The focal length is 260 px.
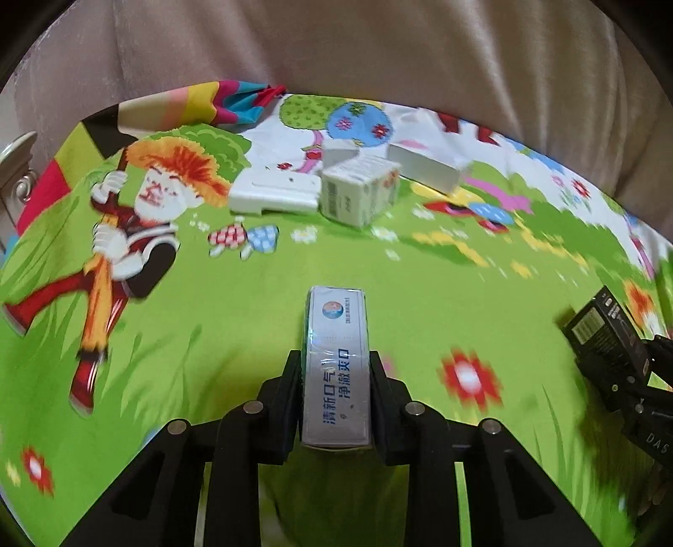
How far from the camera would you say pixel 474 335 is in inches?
5.42

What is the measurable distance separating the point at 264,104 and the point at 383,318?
364 mm

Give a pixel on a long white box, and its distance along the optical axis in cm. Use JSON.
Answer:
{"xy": [425, 166], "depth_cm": 24.6}

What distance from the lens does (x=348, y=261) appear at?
6.99 inches

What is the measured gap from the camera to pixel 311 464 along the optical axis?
0.095 metres

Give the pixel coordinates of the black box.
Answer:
(606, 333)

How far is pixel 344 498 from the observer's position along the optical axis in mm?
84

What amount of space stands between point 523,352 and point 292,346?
0.143 meters

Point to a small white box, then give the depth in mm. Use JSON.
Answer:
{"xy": [339, 150], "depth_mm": 216}

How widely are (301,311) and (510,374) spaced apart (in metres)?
0.131

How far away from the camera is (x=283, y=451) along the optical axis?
0.216 ft

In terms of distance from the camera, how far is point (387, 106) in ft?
1.016

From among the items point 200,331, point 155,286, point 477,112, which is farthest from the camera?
point 477,112

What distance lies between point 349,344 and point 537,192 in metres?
0.369

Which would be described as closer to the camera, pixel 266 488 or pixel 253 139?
pixel 266 488

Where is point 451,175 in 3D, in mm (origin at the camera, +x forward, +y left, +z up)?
(232, -126, 121)

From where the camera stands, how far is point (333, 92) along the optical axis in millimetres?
318

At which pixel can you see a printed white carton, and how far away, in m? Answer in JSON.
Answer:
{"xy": [362, 189], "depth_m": 0.177}

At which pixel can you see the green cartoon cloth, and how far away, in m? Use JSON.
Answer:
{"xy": [421, 269], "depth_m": 0.173}

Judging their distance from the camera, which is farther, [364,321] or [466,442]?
[364,321]

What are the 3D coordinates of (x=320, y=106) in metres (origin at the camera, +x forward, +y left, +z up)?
(0.329, 0.017, 0.286)

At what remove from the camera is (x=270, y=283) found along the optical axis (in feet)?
0.541
